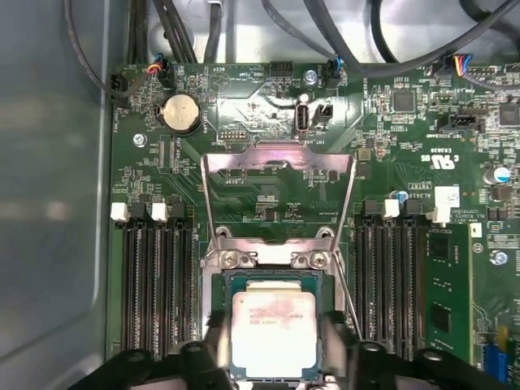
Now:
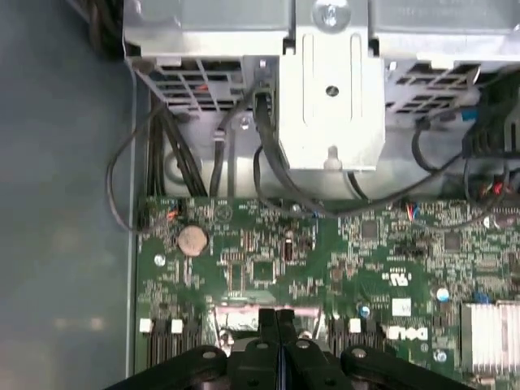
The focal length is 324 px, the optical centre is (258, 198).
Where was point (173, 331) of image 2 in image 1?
[154, 217]
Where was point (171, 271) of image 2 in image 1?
[154, 155]
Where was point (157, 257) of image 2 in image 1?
[136, 137]
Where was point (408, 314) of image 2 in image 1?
[455, 205]
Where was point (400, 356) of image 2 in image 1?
[450, 259]
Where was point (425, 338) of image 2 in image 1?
[478, 236]
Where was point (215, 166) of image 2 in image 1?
[210, 35]
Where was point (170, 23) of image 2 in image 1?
out of view
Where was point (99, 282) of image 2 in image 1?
[52, 129]
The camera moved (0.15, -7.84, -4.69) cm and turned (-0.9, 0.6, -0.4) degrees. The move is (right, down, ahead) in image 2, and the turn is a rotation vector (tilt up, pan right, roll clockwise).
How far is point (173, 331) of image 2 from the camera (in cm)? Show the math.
Same point in image 1: (154, 217)
Lens distortion: small
Without the rotation = (154, 217) rotated by (0.9, -0.6, 0.4) degrees = (150, 211)
Shift in y = 211 - 331 = -120 px
Pixels from centre = 211 - 198 = 13 px
Depth = (focal length * move down - pixels from centre * move ahead) / shift = (324 * (-7.84) - 13 * (-4.69)) / (-120) = (-2540.16 - (-60.97)) / (-120) = -2479.19 / (-120) = 20.7 cm
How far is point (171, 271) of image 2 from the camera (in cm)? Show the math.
Same point in image 1: (154, 155)
Lens distortion: small
Without the rotation = (154, 155) rotated by (0.9, -0.6, 0.4) degrees = (150, 149)
Shift in y = 149 - 271 = -122 px
Pixels from centre = 149 - 198 = -49 px
Depth = (focal length * move down - pixels from centre * move ahead) / shift = (324 * (-7.84) - (-49) * (-4.69)) / (-122) = (-2540.16 - 229.81) / (-122) = -2769.97 / (-122) = 22.7 cm
